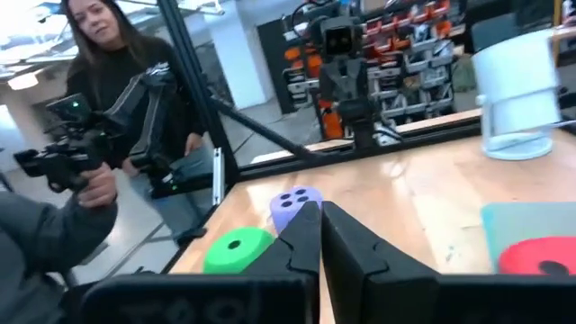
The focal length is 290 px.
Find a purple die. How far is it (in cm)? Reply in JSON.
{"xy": [286, 202], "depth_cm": 44.2}
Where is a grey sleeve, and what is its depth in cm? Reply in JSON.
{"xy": [57, 234], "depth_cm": 54.8}
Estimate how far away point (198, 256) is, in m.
0.52
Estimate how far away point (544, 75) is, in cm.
45.5
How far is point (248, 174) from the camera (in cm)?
78.7
